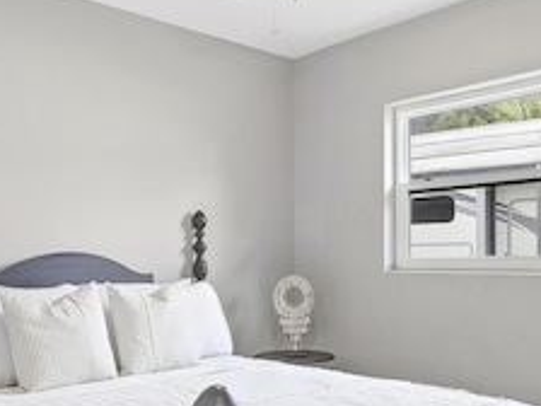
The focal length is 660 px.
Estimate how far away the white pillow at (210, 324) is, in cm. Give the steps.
Edge pixels: (202, 281), (219, 356)
Physical span ≈ 39.4 cm
Span in the image = √((219 − 202)² + (356 − 281)²) = 77 px
Distance from the camera = focal length × physical span / span in the image = 660 × 39.4 / 77 = 337.7 cm
